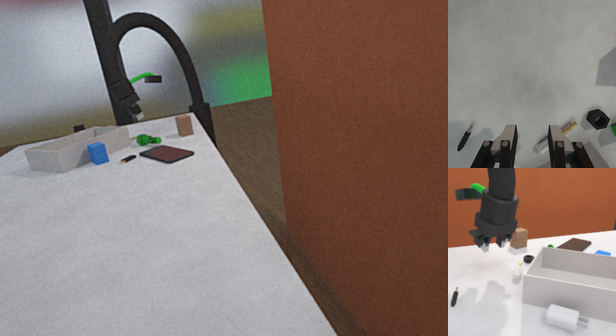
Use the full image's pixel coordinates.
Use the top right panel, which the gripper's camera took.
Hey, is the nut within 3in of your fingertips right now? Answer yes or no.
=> no
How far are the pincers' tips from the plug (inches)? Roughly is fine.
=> approx. 5in
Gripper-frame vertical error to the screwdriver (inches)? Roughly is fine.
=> 3in down
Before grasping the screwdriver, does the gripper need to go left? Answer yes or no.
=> no
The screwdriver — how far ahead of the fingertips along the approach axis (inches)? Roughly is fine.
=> approx. 1in
